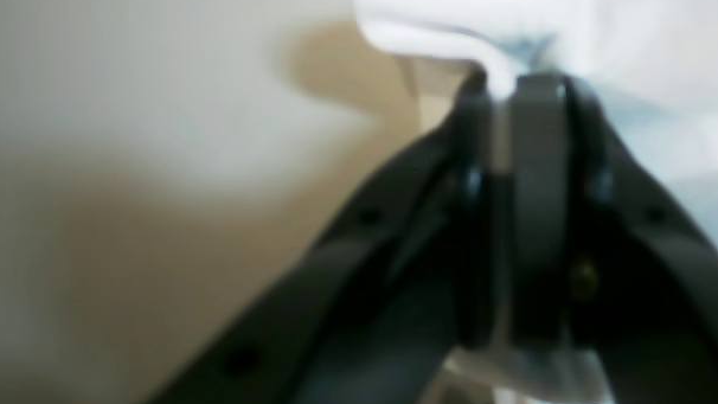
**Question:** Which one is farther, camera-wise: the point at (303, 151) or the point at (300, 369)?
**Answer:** The point at (303, 151)

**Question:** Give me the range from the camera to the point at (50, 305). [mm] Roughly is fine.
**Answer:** 219 millimetres

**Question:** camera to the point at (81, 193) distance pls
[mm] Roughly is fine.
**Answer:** 202 millimetres

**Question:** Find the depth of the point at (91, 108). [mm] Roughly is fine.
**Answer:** 193 millimetres

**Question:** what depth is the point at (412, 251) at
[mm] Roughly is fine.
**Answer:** 84 millimetres

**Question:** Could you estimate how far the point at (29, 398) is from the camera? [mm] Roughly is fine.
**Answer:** 236 millimetres

